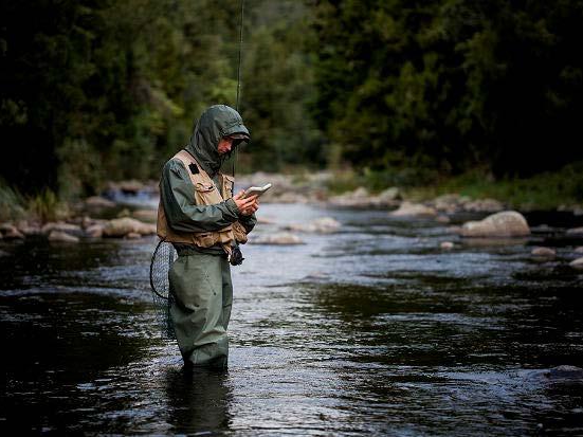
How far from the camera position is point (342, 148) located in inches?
2354

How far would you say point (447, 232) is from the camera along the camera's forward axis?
2714 cm

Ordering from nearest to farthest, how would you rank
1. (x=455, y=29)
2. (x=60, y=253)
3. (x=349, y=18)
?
(x=60, y=253) < (x=455, y=29) < (x=349, y=18)

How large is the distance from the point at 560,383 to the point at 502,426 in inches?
66.0

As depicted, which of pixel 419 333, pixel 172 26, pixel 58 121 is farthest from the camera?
pixel 172 26

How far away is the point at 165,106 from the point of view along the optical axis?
52909 millimetres

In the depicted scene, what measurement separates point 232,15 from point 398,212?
33.4 metres

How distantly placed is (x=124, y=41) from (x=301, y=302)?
29382mm

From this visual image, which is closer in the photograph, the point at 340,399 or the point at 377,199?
the point at 340,399

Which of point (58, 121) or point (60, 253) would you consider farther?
point (58, 121)

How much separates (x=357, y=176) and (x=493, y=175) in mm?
16781

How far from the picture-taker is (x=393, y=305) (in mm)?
13992

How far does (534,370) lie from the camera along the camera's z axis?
9.17 metres

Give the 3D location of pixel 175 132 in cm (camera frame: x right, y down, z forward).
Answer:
(-732, -539, 7413)

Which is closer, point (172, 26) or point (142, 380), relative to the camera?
point (142, 380)

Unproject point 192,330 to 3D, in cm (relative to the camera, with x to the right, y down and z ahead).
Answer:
(-76, 85, 895)

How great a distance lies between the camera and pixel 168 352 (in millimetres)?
10266

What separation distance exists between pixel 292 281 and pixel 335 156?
54.0 m

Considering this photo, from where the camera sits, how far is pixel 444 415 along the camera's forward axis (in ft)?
24.6

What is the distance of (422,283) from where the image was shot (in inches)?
649

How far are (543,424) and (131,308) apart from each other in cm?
737

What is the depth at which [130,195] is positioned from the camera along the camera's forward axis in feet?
173

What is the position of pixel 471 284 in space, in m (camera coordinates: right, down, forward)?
(2.48, 0.90, 16.23)
